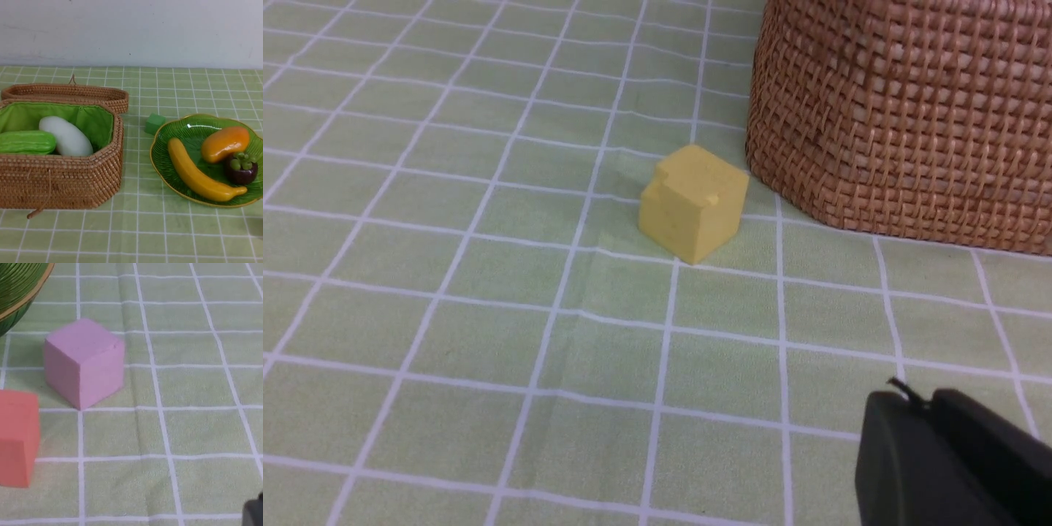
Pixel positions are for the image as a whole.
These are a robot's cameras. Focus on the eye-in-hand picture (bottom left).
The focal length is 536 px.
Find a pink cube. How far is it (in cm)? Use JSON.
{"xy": [84, 362], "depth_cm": 30.2}
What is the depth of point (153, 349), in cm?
37.7
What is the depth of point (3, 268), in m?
0.438
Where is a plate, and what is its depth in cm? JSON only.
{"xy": [17, 275], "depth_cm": 42.2}
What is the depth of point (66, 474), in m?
0.287
